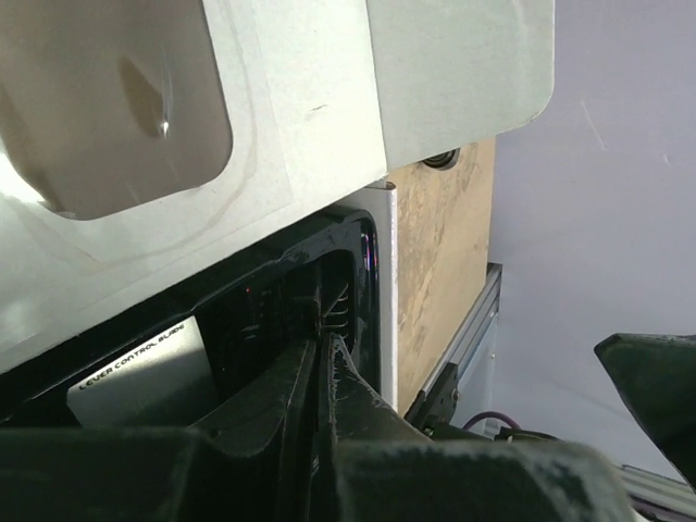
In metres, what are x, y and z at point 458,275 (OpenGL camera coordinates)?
(0.116, -0.016, -0.494)

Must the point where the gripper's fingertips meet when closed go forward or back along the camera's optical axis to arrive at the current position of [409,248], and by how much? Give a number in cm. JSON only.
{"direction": "forward", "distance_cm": 21.1}

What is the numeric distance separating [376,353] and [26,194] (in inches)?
5.81

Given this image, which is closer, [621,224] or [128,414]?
[128,414]

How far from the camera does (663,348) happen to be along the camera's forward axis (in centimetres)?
20.0

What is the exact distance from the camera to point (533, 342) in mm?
669

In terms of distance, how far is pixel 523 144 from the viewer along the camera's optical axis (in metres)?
0.553

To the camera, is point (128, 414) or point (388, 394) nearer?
point (128, 414)

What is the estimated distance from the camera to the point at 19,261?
6.7 centimetres

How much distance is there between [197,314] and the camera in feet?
0.388

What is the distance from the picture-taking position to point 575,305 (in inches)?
24.10

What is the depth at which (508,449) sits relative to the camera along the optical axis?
0.106 feet

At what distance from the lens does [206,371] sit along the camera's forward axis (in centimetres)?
11.6

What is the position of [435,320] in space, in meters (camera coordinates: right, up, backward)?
(0.084, -0.057, -0.449)

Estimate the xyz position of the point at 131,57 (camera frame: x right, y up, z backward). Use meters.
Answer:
(-0.038, 0.036, -0.081)

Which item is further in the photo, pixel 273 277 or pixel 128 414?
pixel 273 277

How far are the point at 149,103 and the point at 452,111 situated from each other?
97mm

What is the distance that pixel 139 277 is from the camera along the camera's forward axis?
0.084 m

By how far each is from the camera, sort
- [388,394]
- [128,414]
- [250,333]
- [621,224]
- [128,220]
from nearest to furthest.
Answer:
[128,220] → [128,414] → [250,333] → [388,394] → [621,224]

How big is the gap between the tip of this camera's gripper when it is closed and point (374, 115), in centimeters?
7.5

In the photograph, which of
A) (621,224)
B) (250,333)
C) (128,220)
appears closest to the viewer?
(128,220)

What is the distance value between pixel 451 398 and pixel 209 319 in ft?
1.436

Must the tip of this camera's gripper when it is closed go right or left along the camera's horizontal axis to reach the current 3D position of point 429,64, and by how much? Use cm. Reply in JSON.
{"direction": "right", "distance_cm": 3.4}

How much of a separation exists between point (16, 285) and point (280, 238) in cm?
7.6

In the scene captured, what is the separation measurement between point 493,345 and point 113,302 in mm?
681

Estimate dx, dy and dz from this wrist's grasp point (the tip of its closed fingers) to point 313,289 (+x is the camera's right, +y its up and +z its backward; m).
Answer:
(-0.002, 0.016, -0.001)

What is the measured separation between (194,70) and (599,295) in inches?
24.10
